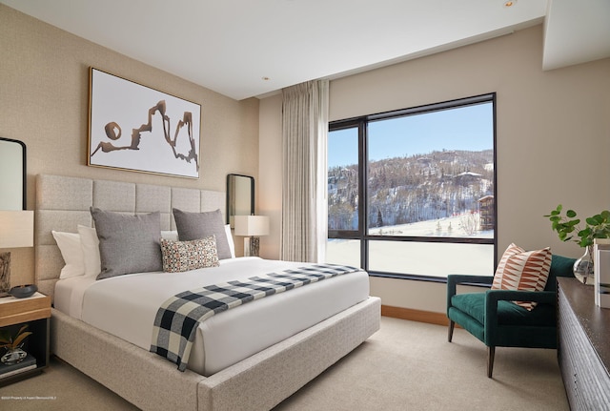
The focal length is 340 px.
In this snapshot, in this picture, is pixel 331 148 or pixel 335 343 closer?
pixel 335 343

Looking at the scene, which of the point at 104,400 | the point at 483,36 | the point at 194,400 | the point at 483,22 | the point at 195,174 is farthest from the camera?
the point at 195,174

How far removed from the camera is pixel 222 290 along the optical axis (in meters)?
2.06

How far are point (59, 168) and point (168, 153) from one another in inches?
41.2

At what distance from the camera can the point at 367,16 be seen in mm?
2717

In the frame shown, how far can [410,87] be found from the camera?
383 centimetres

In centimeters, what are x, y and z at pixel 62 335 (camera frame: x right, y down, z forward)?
(-171, 91, 242)

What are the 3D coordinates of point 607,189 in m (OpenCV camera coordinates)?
(2.49, -0.13, 2.82)

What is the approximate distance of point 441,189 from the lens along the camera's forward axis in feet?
12.5

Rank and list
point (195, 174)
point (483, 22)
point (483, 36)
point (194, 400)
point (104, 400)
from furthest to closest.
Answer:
point (195, 174) > point (483, 36) > point (483, 22) > point (104, 400) > point (194, 400)

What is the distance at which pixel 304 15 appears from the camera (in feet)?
8.87

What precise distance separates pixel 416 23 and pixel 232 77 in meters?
2.05

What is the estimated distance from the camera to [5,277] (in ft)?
8.41

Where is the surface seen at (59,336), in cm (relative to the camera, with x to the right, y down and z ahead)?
(-175, 93, 245)

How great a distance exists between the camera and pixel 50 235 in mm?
2797

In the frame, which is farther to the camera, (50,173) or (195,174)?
(195,174)

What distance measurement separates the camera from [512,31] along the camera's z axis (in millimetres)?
3225

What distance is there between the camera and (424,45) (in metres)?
3.19

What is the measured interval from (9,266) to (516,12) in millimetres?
4344

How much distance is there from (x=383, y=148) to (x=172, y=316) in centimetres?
322

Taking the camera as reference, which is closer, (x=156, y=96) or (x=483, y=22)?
(x=483, y=22)

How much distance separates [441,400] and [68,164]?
11.2 feet

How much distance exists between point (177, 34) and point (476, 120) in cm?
305
